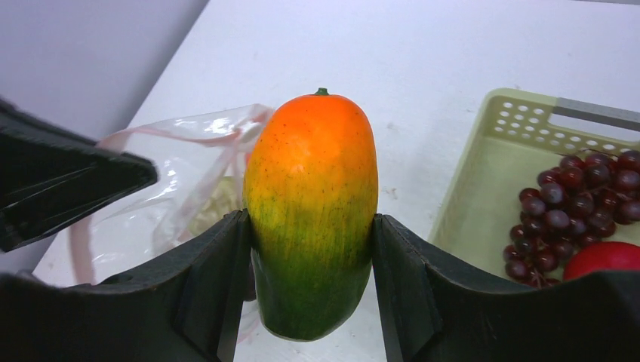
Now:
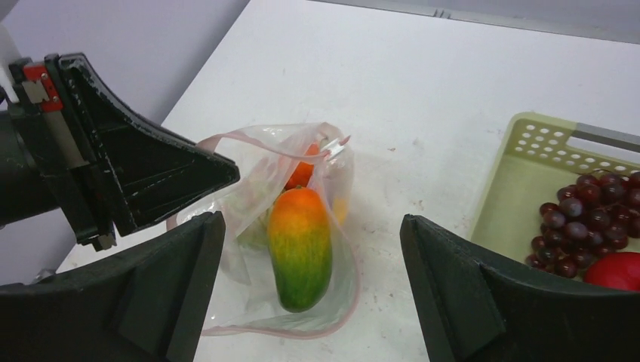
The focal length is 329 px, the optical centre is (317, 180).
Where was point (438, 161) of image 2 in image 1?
[413, 145]
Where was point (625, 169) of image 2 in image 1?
[614, 148]
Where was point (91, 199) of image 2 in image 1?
moved
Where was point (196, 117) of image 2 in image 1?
[166, 108]
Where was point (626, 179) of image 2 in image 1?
[615, 158]
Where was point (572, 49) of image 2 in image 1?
[561, 15]
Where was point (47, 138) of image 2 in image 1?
moved
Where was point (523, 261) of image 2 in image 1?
[500, 253]
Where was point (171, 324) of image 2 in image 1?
on the gripper
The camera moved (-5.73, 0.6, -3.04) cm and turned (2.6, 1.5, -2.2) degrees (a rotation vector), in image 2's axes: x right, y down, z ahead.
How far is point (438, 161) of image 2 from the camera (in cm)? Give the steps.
Same point in image 1: (413, 145)
Lens distortion: small
Corrected for the turn = (413, 145) rotated by (-2.6, -1.5, 2.2) degrees = (404, 164)
Parallax in x = 404 - 438 = -34 px
Pixels from centre = 404 - 317 = 87 px
Depth = (focal length * move right - pixels from centre * move ahead) / parallax = (329 * (-5.73) - 87 * (-3.04)) / (-34) = (-1885.17 - (-264.48)) / (-34) = -1620.69 / (-34) = 47.7 cm
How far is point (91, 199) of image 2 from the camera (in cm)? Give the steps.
Same point in image 1: it moved, so can't triangulate
Depth ≈ 17.8 cm
